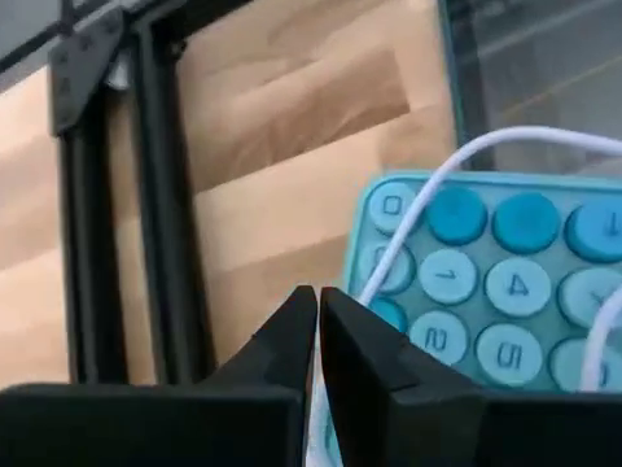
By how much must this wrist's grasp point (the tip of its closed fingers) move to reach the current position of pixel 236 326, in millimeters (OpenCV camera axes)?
(-36, 23, 81)

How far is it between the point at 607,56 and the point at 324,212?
112 mm

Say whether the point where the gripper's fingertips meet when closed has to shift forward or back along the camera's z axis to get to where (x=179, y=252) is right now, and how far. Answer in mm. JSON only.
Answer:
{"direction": "forward", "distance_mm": 81}

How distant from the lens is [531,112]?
0.156 meters

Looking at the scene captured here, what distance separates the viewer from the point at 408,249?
0.402 ft

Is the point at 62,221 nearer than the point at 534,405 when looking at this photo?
No

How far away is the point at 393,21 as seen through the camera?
0.606ft

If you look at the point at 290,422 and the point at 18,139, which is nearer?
the point at 290,422

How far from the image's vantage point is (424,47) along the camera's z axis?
0.177 metres

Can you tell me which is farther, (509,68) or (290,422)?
(509,68)

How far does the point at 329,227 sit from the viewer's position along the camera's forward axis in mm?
181

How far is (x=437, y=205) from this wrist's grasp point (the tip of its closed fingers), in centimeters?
4.5

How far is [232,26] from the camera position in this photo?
222 mm

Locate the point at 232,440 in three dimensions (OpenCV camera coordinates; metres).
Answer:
(-0.007, 0.018, 0.035)

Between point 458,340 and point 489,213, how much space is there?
0.036 m

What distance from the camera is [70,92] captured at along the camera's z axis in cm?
23.2

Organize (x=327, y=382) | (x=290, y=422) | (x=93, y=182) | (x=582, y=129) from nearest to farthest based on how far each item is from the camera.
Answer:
(x=290, y=422), (x=327, y=382), (x=582, y=129), (x=93, y=182)

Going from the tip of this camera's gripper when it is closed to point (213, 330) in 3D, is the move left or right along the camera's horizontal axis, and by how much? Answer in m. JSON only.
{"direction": "left", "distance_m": 0.048}

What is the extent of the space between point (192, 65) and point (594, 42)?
0.600 ft

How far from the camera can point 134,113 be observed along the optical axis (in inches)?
8.38

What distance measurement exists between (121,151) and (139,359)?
0.377 ft

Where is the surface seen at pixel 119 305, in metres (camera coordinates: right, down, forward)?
(-0.099, 0.037, 0.210)

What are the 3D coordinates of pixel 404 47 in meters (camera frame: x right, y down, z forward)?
(0.039, -0.078, 0.181)

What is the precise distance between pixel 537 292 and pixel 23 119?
1.044ft

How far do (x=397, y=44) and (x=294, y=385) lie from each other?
0.538ft

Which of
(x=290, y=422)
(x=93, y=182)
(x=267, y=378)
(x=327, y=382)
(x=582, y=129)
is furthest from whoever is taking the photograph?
(x=93, y=182)

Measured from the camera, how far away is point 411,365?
67 millimetres
